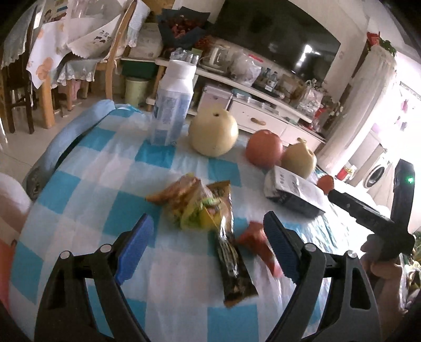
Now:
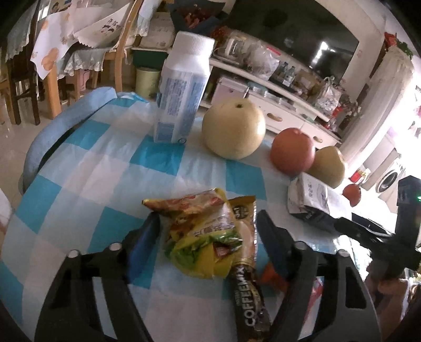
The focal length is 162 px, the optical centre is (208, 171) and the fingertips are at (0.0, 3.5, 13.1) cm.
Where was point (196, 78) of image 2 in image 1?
[183, 96]
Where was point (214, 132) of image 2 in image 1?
[197, 135]
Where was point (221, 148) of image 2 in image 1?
[203, 148]
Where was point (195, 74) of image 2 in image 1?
[182, 93]
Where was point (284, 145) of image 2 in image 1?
[255, 144]
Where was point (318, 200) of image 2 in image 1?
[289, 186]
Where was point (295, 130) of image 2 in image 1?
[265, 131]
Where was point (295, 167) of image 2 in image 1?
[267, 161]
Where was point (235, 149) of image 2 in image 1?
[214, 149]
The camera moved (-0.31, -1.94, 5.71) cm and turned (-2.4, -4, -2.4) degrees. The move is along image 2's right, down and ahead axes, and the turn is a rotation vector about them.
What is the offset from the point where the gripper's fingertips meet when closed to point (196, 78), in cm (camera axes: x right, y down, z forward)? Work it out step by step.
In image 1: (183, 96)
Lens distortion: too large to triangulate
Depth by eye ≈ 13.8 cm
Right of the camera ≈ -1.2 cm
Down from the camera ≈ -9.1 cm
From the fingertips = (right, down, depth) - fingertips = (-1.2, -9.1, 13.8) - (0.0, 3.5, 13.1) = (-1.2, -12.6, 0.7) cm
Between the fingers? no
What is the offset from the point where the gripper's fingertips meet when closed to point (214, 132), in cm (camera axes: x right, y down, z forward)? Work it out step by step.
In image 1: (197, 135)
Lens distortion: small
With the camera's turn undone = (197, 135) rotated by (2.4, 4, 2.4) degrees = (210, 128)
Parallax in x = 210 - 214 = -4 px, too small to triangulate
Depth by eye ≈ 18.6 cm
Right of the camera ≈ 0.7 cm
Down from the camera ≈ -4.7 cm
From the fingertips = (right, down, depth) - fingertips = (0.7, -4.7, 18.6) - (0.0, 3.5, 13.1) = (0.7, -8.2, 5.5) cm
Between the fingers? no
